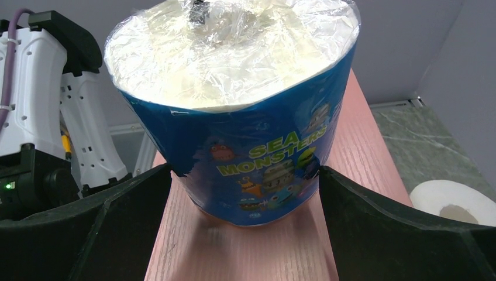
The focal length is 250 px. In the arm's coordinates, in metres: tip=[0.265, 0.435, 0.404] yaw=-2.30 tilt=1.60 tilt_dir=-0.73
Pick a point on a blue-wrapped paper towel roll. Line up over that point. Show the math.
Blue-wrapped paper towel roll: pixel (228, 67)
Where the gripper would land: (242, 171)
Error right in the picture ≈ 0.005 m, after correcting for the viewing angle (in raw pixels, the point is left of the landing spot)
Error up in the picture ≈ -0.005 m, after correcting for the viewing angle (in raw pixels, the point is above the landing spot)
Picture right, in the arm's axes = (cos(yaw), sin(yaw)) = (cos(-2.30), sin(-2.30)) = (-0.666, -0.746)
Picture up, in the arm's axes = (-sin(yaw), cos(yaw)) = (0.746, -0.666)
Move = error right · picture right + error up · picture up = 0.005 · (-0.666, -0.746) + (-0.005) · (0.746, -0.666) = (-0.007, 0.000) m
Target = tip + move = (0.265, 0.435) + (-0.007, 0.000) = (0.258, 0.435) m
Distance to move = √((-0.007)² + 0.000²) = 0.007 m
Already lined up (within 0.02 m)? 0.007 < 0.02, so yes
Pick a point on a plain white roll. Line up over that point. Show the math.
Plain white roll: pixel (445, 198)
Where the gripper would land: (242, 171)
Error right in the picture ≈ 0.223 m
Error up in the picture ≈ 0.064 m, after correcting for the viewing angle (in raw pixels, the point is below the landing spot)
Picture right, in the arm's axes = (cos(yaw), sin(yaw)) = (cos(-2.30), sin(-2.30)) = (-0.666, -0.746)
Picture up, in the arm's axes = (-sin(yaw), cos(yaw)) = (0.746, -0.666)
Move = error right · picture right + error up · picture up = 0.223 · (-0.666, -0.746) + 0.064 · (0.746, -0.666) = (-0.101, -0.209) m
Target = tip + move = (0.265, 0.435) + (-0.101, -0.209) = (0.164, 0.226) m
Distance to move = √((-0.101)² + (-0.209)²) = 0.232 m
Already lined up (within 0.02 m)? 0.232 ≥ 0.02, so no
